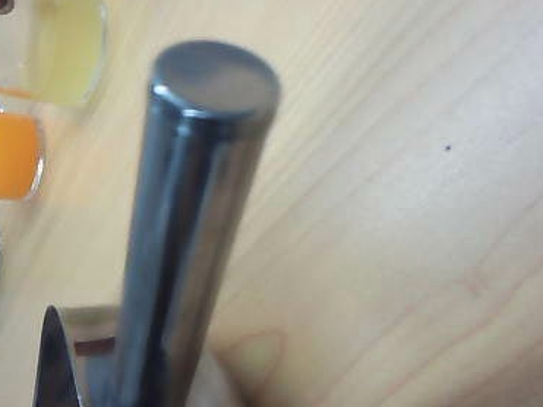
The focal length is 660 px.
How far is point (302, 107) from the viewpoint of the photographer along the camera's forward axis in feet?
0.65

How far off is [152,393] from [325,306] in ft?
0.20

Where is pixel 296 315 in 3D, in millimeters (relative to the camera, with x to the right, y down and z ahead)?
(7, 32, 191)

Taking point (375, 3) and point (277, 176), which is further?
point (277, 176)

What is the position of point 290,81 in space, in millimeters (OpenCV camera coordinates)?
(6, -37, 202)

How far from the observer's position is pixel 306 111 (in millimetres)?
195

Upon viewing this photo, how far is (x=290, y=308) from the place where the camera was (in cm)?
19.4

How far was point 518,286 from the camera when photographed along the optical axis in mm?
141

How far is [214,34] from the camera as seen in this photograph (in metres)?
0.24

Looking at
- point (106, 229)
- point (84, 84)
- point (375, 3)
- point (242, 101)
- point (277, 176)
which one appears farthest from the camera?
point (84, 84)

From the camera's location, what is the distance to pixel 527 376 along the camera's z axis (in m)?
0.14

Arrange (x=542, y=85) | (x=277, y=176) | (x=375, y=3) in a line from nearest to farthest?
(x=542, y=85) < (x=375, y=3) < (x=277, y=176)

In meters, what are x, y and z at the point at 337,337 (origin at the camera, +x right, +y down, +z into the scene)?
(0.017, 0.035, 0.179)

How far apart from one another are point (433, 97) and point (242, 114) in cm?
8.6

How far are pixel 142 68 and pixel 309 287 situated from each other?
0.14 meters

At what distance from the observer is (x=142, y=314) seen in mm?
121

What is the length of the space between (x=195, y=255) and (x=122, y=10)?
22.3 centimetres

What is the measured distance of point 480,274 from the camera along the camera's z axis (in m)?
0.15

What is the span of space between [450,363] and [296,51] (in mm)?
99

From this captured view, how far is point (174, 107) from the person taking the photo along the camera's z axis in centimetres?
8.6

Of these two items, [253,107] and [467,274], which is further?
[467,274]

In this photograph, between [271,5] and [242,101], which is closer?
[242,101]

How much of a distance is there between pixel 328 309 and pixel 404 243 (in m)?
0.03
